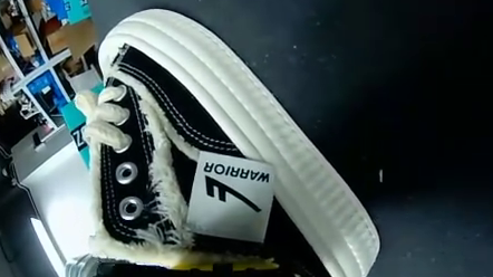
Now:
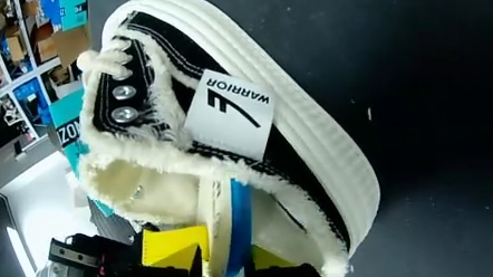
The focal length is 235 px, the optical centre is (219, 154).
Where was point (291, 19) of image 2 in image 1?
[298, 58]
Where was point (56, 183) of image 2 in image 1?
[77, 172]
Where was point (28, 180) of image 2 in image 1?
[49, 170]
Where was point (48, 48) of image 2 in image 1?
[58, 41]
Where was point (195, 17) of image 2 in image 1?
[190, 54]
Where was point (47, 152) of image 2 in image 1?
[66, 141]
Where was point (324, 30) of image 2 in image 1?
[335, 77]
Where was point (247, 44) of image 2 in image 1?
[249, 80]
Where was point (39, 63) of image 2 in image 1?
[50, 55]
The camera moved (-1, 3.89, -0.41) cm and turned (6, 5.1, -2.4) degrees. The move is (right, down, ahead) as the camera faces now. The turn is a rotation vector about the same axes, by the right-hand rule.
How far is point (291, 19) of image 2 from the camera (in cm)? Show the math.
Same point in image 1: (298, 58)
Lens distortion: too large to triangulate
Estimated depth ≈ 10.3 cm
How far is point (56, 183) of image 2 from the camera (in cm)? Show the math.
Same point in image 1: (77, 172)
Lens distortion: too large to triangulate
Estimated depth ≈ 303.5 cm
